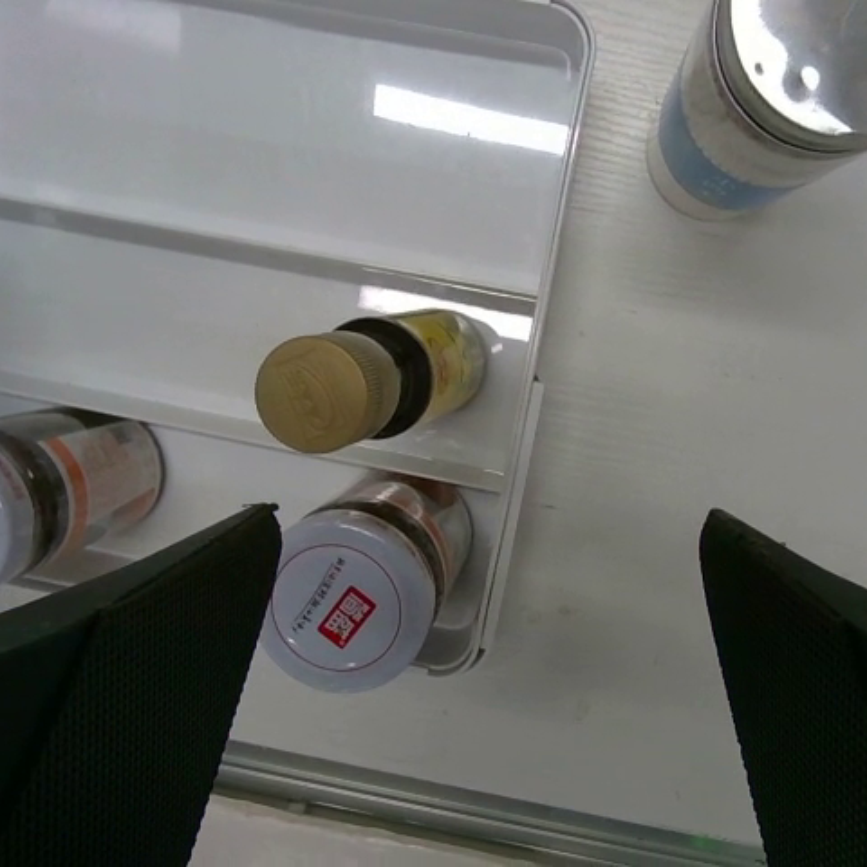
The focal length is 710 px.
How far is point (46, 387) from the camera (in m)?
0.331
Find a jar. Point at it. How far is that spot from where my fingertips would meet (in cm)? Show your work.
Where the fingertips would meet: pixel (487, 523), depth ~ 14.9 cm
Jar: pixel (37, 486), depth ~ 25.4 cm
Ahead = object depth - fingertip depth = 25.4 - 14.9 = 10.5 cm
Right of the fingertips ~ -16.8 cm
Down from the fingertips ~ -0.1 cm
Straight-line distance = sqrt(ahead**2 + right**2 + down**2) = sqrt(10.5**2 + (-16.8)**2 + (-0.1)**2) = 19.8 cm
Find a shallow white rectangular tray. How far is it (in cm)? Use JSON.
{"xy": [188, 185], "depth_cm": 30.9}
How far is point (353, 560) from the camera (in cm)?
23.0
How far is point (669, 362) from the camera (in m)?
0.314
